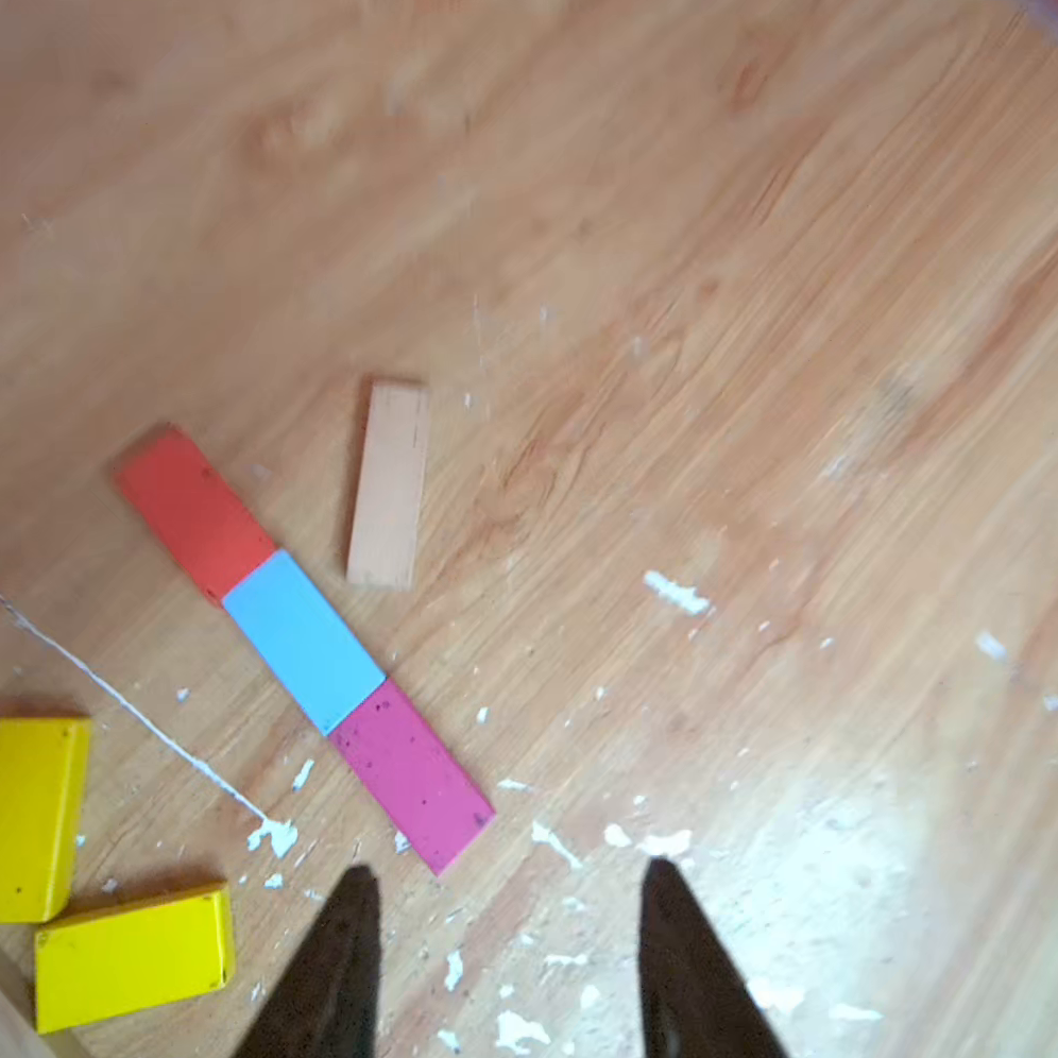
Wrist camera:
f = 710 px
Q1. Which horizontal direction in the frame leads the magenta block located at <387, 743> to the red block located at <168, 477>?
A1. left

Q2. From the red block located at <168, 477>, in which camera directions and by how much does the blue block located at <280, 610> lie? Left/right, up/down, forward/back please. [mm]
A2. right by 45, down by 46, back by 9

Q3. Against the red block located at <168, 477>, is the magenta block located at <387, 743> down or up in the picture?
A3. down

Q4. Is the magenta block located at <387, 743> over 10 mm across?
A4. Yes

